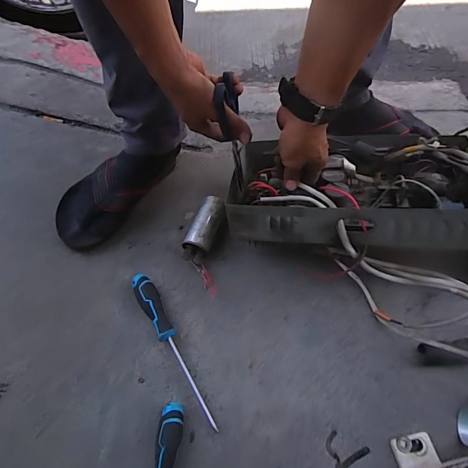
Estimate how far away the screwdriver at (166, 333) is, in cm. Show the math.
Edge pixels: (137, 274), (216, 432)
Actual size across the view ≈ 26.4 cm
Size in pixels = √((216 - 137)² + (432 - 274)²) = 177 px
Focal length ≈ 350 px
Distance = focal length · actual size / size in pixels = 350 · 26.4 / 177 = 52.2 cm
